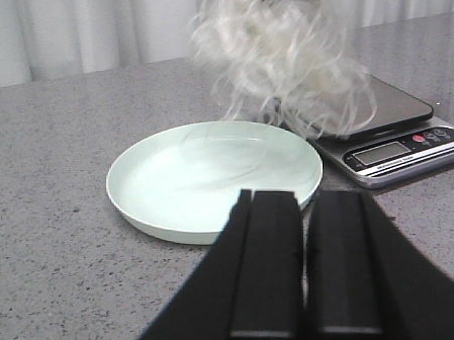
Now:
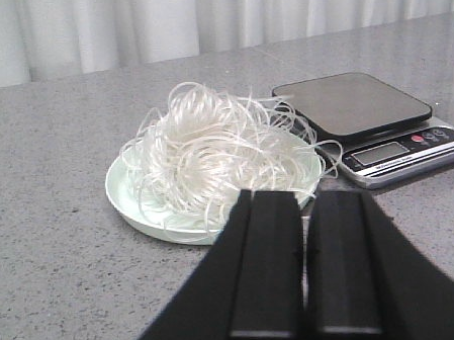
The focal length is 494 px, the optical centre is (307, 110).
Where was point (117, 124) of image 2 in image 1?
[118, 124]
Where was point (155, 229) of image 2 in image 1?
[156, 228]
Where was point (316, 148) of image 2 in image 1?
[318, 147]
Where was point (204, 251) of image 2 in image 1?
[205, 251]
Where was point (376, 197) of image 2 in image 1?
[377, 197]
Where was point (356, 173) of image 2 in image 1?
[357, 173]
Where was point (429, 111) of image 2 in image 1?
[430, 111]
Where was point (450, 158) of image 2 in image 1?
[451, 158]
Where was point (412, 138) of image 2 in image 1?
[413, 138]
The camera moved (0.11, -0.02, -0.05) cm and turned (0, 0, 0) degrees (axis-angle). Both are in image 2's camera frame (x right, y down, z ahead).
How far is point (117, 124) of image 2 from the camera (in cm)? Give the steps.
In image 1: (118, 124)
Lens distortion: small
Without the rotation = (118, 124) rotated by (0, 0, 0) degrees = (118, 124)
Disparity in x = 118 - 117 = 1 px, too small to triangulate
Estimated depth ≈ 56.1 cm
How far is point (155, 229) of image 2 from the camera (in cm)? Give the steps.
In image 1: (156, 228)
Lens distortion: small
Without the rotation = (156, 228) rotated by (0, 0, 0) degrees = (156, 228)
Disparity in x = 156 - 155 = 1 px, too small to triangulate
Estimated depth ≈ 36.0 cm
